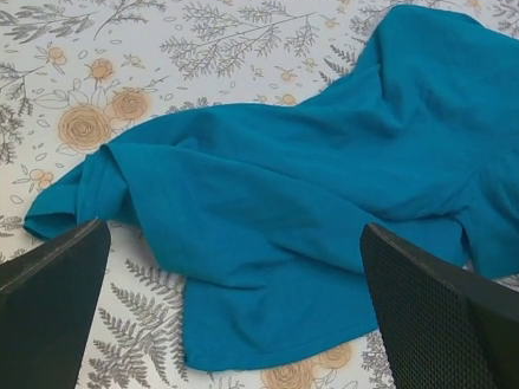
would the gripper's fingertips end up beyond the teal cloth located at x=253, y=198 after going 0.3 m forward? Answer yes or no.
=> Yes
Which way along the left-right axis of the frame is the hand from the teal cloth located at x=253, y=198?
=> Left
